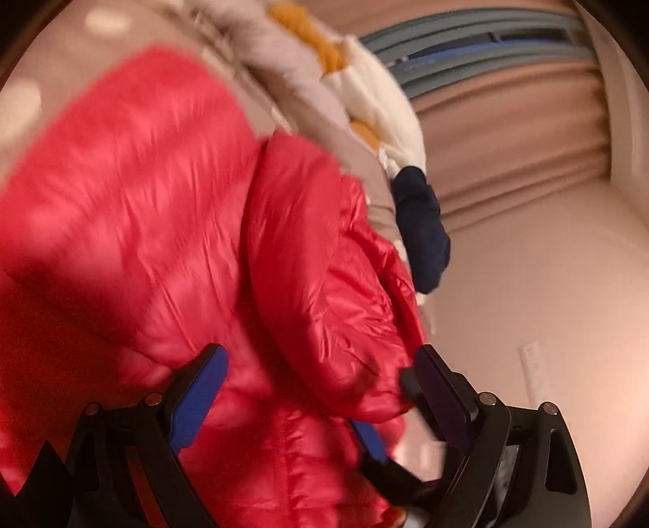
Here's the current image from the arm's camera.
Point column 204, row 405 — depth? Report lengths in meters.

roughly 0.077 meters

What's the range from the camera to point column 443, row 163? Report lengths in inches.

roughly 41.7 inches

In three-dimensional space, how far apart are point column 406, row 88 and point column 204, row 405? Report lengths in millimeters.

roughly 1191 millimeters

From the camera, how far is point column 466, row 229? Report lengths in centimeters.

roughly 132.0 centimeters

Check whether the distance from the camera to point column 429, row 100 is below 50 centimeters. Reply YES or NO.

NO

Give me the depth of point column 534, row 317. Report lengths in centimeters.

roughly 81.1 centimeters

